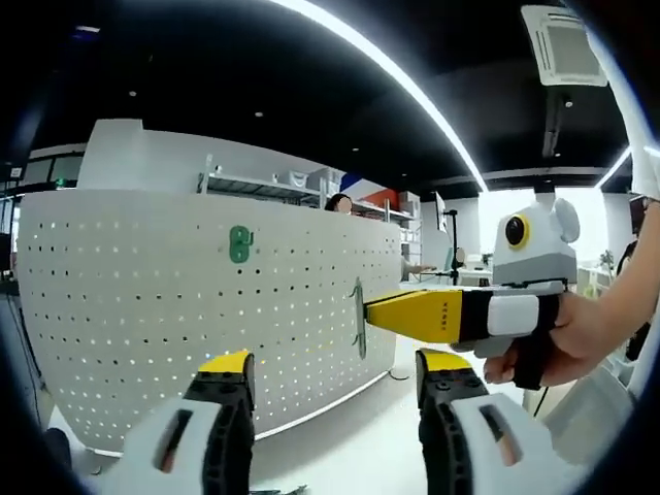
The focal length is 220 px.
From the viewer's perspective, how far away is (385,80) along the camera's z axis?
1.77 m

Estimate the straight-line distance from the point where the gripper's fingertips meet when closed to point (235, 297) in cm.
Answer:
16.6

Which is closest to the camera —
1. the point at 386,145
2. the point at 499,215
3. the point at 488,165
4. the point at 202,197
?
the point at 202,197

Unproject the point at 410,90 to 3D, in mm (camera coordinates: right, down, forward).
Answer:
(742, -1537, 1563)

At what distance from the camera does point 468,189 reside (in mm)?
4516

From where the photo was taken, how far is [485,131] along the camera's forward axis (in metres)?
2.38

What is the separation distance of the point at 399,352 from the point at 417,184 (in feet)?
15.64

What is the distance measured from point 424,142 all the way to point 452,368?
12.195 ft

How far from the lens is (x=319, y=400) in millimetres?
331

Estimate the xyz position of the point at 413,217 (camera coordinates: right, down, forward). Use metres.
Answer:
(1.794, -0.772, 4.634)

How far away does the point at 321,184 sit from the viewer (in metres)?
2.78

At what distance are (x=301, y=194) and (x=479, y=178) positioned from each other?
144.53 inches

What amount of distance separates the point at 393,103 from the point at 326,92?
0.83 metres

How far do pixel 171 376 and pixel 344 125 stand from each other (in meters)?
3.05

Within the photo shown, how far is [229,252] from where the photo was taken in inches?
9.34

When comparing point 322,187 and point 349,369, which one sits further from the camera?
point 322,187

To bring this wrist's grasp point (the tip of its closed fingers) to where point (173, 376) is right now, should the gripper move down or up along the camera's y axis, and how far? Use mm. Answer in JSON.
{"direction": "down", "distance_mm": 101}

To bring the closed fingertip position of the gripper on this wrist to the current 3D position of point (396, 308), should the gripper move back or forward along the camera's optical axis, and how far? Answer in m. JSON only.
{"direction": "back", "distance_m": 0.023}

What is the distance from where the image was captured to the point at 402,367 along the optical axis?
503mm

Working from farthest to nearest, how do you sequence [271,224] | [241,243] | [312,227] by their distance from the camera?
[312,227]
[271,224]
[241,243]

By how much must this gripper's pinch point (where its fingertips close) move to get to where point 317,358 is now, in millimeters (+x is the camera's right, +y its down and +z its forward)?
(-24, 126, 205)

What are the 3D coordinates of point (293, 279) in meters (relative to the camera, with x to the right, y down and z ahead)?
(-0.055, 0.040, 0.300)

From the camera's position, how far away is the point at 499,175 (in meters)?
3.56

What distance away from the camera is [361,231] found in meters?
0.40

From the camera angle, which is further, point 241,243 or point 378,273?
point 378,273

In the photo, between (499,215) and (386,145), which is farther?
(499,215)

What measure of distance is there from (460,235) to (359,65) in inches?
182.20
